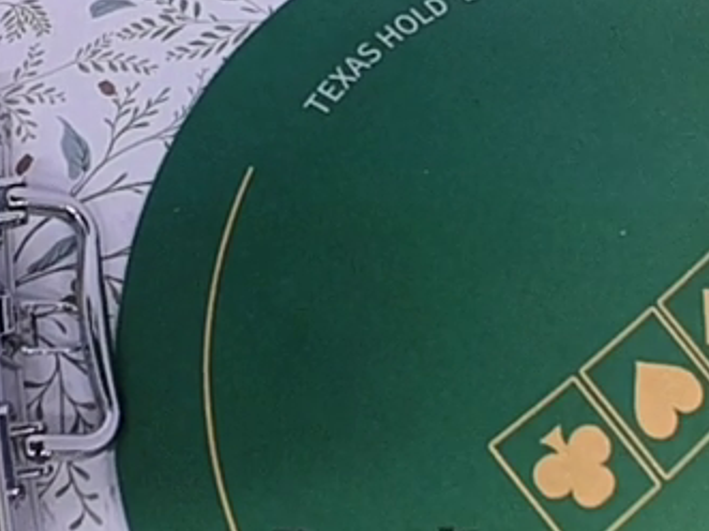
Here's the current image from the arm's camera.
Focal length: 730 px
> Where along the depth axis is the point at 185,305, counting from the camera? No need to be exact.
0.27 metres
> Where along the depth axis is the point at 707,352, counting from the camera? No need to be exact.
0.27 metres
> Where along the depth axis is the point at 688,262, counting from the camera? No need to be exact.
0.28 metres
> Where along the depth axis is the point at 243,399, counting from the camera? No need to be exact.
0.26 metres
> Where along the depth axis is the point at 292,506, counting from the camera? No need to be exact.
0.25 metres
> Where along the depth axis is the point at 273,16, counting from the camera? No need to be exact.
0.32 metres
